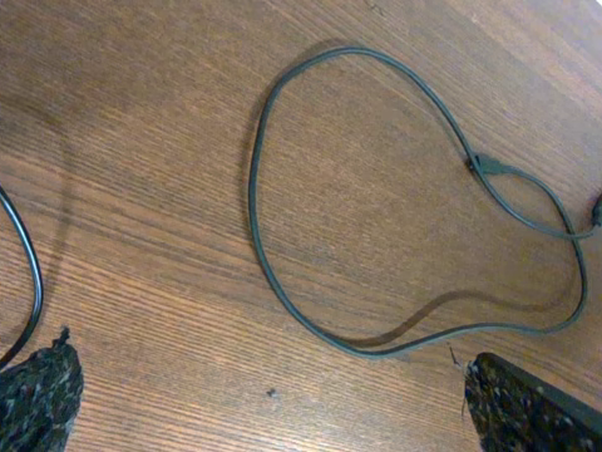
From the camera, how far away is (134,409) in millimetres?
178

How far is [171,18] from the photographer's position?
0.717ft

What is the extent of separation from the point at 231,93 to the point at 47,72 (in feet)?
0.30

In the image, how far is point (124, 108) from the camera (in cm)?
19.8

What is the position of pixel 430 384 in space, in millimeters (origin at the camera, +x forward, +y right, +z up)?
(257, 81, -99)

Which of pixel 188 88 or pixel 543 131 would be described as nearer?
pixel 188 88

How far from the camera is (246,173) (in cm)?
22.3

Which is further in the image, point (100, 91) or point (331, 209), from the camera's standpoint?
point (331, 209)

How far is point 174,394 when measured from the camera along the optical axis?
0.19 meters

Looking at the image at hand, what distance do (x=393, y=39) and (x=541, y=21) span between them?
0.640 ft

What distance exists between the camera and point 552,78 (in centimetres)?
38.2

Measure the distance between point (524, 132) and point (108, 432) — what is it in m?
0.36

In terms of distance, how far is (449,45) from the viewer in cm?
32.3

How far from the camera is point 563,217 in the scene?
1.150 feet

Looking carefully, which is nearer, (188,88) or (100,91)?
(100,91)

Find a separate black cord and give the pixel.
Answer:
[31, 258]

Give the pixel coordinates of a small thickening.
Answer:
(474, 165)

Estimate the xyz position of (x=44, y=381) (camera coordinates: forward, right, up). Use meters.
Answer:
(0.077, -0.050, -0.030)

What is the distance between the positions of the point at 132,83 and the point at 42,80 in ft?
0.13
